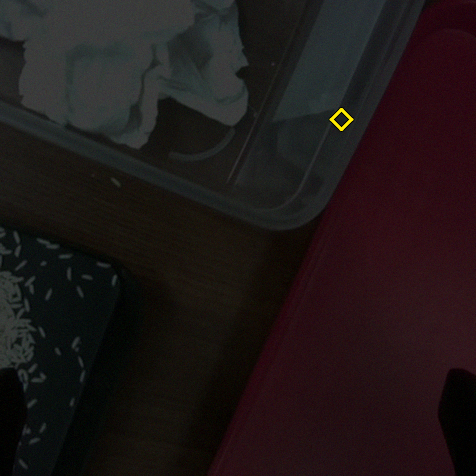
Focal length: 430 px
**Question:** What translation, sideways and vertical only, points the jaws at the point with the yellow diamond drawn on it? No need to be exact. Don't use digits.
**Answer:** Right four centimetres; up four centimetres

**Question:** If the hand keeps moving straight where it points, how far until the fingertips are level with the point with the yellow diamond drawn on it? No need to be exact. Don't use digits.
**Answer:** Eight centimetres

